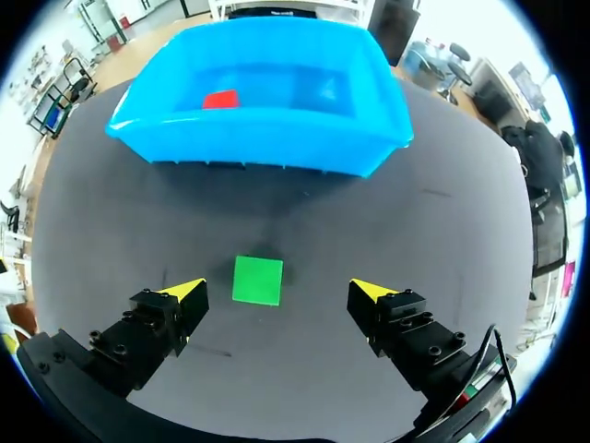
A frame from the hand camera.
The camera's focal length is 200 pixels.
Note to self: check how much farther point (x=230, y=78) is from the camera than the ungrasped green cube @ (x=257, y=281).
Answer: 7.0 cm.
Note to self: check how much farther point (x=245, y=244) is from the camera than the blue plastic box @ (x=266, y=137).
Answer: 3.2 cm.
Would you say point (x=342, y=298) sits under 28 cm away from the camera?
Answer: Yes.
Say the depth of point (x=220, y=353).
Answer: 12.9 cm.
